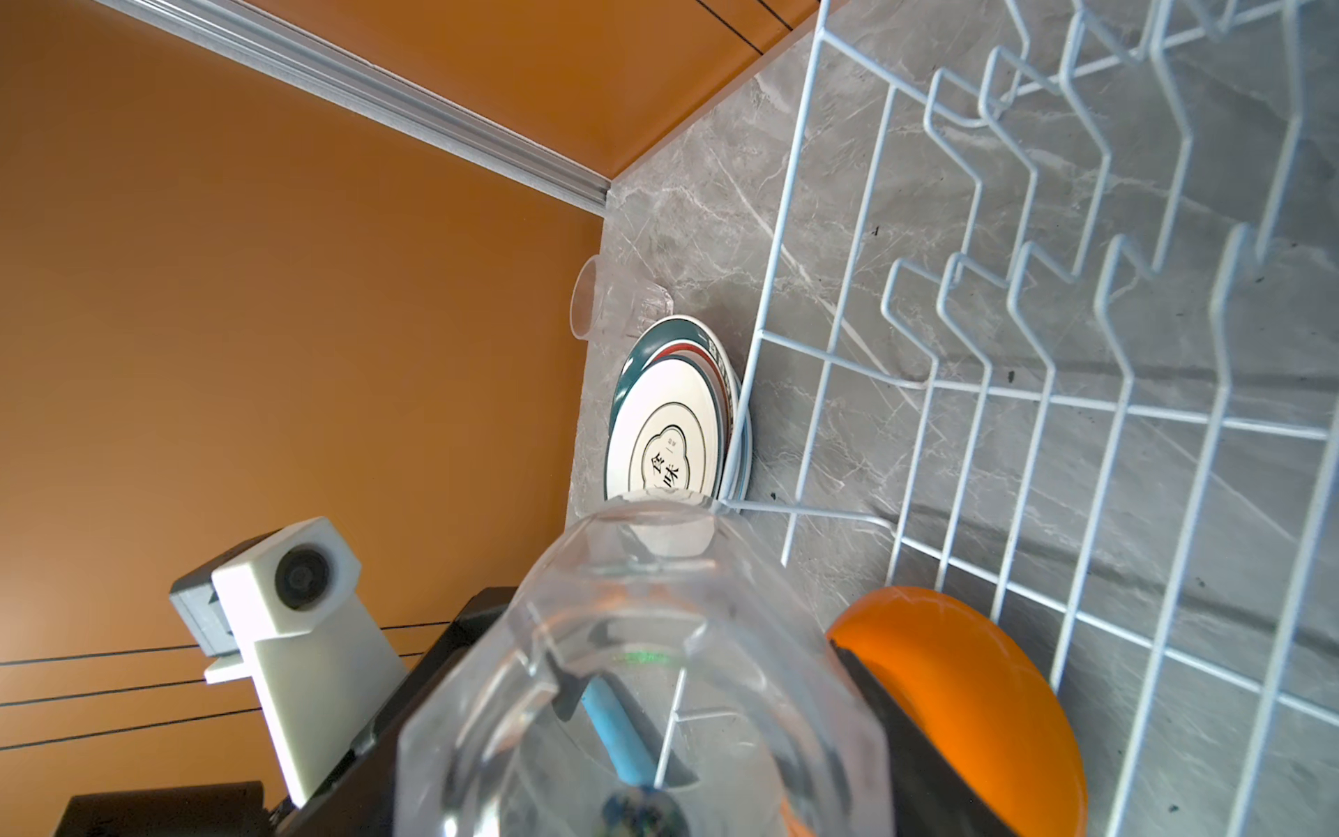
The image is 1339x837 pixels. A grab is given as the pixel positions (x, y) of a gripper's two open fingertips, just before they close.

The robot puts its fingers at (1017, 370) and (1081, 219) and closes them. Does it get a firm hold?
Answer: Yes

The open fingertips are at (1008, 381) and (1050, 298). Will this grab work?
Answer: No

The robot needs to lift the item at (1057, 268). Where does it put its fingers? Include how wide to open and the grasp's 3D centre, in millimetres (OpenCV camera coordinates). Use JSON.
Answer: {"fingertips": [[996, 299], [1091, 285]], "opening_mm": 37, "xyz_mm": [189, -52, 228]}

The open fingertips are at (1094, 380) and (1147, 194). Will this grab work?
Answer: Yes

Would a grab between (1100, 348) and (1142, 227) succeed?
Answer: Yes

